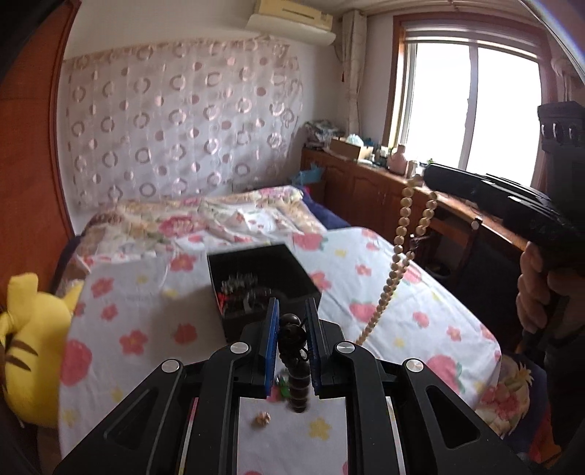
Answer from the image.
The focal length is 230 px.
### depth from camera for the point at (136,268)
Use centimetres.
35.1 centimeters, roughly.

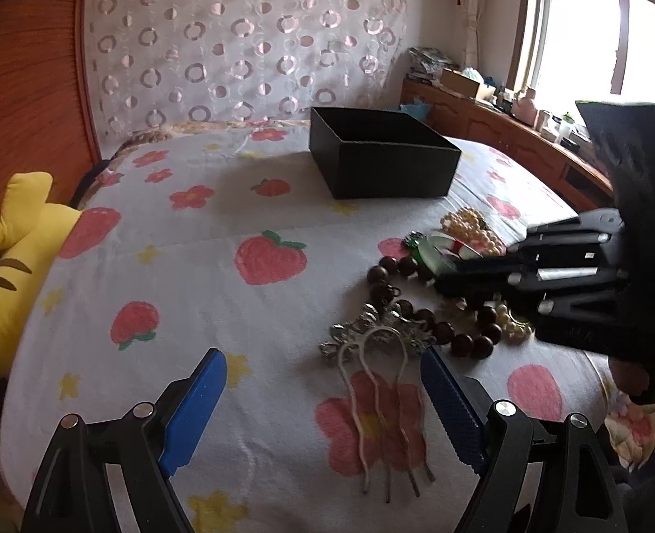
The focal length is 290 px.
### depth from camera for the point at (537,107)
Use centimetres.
117.3 centimeters, roughly.

